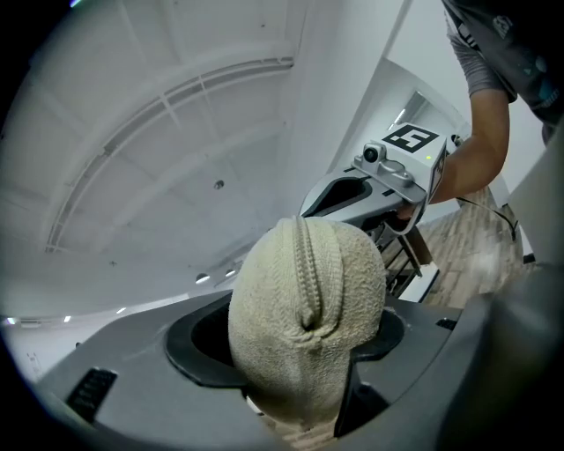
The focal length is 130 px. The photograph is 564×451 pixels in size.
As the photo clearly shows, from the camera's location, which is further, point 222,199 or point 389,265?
point 222,199

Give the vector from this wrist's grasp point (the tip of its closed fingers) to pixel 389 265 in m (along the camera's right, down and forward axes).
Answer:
(1.185, 0.433, 1.189)

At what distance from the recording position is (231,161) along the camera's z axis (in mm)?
2674

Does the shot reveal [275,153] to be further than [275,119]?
Yes

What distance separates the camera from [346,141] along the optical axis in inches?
67.05

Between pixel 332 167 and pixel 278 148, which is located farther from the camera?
pixel 278 148

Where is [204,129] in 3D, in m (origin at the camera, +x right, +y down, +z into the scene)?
(-1.375, -1.584, 1.751)

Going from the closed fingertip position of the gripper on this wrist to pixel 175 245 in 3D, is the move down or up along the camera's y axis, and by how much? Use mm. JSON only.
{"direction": "down", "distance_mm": 686}

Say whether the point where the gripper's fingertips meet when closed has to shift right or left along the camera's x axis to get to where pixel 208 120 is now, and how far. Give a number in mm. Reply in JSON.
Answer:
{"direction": "left", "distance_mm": 1276}

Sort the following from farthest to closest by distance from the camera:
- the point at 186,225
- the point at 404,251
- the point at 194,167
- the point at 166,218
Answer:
the point at 186,225
the point at 166,218
the point at 194,167
the point at 404,251

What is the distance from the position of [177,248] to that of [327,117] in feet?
18.720

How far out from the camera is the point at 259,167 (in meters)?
3.295

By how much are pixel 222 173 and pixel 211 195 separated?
716 mm

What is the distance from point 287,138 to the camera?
2.692 meters

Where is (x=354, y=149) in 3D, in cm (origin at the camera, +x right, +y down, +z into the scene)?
(103.7, -114.9, 175.7)

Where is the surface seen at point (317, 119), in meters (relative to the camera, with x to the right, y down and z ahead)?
(0.484, -1.656, 1.756)

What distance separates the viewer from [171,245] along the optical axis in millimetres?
3677

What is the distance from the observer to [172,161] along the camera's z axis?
1824 mm

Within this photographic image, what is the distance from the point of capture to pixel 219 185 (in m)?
2.118

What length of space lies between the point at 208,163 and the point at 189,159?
0.397 meters

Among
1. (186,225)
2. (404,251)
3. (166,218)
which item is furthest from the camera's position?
(186,225)

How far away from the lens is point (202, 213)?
352.2 centimetres

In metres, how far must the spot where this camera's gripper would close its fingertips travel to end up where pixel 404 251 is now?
1.838

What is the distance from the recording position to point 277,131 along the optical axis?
8.398 feet

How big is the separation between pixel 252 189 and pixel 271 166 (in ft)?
3.106

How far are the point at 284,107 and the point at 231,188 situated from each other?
2348 millimetres

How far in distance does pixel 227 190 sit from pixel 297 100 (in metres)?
2.658
